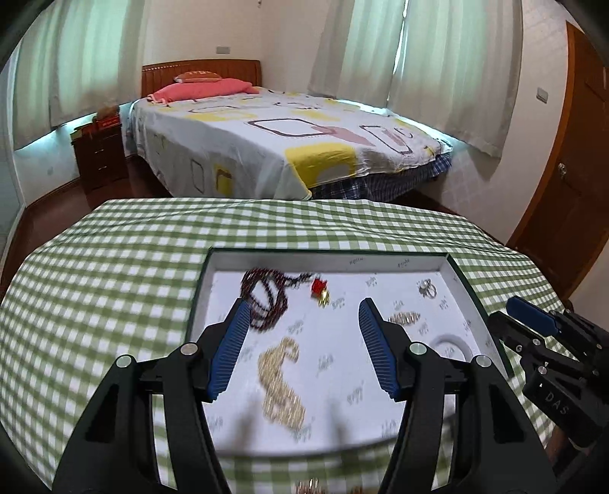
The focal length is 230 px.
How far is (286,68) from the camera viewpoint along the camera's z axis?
1952 mm

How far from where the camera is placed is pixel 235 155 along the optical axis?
1.709 feet

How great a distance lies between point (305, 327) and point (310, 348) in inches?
0.94

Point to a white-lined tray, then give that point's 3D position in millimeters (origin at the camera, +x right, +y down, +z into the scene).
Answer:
(327, 255), at (26, 13, 279)

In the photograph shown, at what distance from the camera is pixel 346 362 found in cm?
20.5

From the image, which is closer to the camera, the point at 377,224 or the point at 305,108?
the point at 377,224

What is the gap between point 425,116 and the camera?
4.161 ft

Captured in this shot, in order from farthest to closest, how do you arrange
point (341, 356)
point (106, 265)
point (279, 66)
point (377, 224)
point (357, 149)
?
point (279, 66) → point (357, 149) → point (377, 224) → point (106, 265) → point (341, 356)

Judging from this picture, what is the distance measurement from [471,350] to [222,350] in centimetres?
28.1

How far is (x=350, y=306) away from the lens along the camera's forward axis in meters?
0.26

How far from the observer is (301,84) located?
6.374 ft

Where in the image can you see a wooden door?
(571, 171)

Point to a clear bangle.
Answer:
(452, 344)

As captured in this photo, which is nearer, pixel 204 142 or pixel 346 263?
pixel 346 263

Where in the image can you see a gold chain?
(281, 384)

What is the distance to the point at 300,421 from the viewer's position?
6.08 inches

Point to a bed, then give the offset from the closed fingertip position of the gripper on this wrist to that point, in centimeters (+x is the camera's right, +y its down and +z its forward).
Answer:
[289, 151], offset (-3.2, -22.3, 31.7)

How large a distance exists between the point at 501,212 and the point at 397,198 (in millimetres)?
993

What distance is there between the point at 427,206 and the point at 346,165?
136.6 centimetres

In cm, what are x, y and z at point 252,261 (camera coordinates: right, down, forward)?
(-6.1, 1.9, 26.9)

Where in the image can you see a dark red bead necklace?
(266, 292)

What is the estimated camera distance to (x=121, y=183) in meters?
1.41

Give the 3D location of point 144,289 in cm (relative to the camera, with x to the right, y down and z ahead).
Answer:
(-19.4, 5.4, 23.2)
